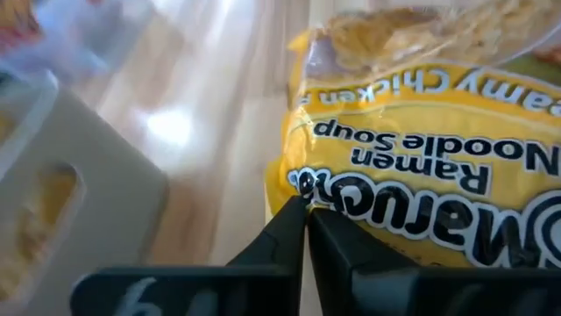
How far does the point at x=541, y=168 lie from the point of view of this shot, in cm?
7.2 centimetres
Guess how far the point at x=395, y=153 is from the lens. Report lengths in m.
0.088 metres
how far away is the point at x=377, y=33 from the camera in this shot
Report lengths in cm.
11.9 centimetres
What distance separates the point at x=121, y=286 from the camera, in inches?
1.4 inches
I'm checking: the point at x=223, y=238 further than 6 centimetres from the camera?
Yep
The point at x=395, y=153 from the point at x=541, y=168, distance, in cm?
3.5 centimetres
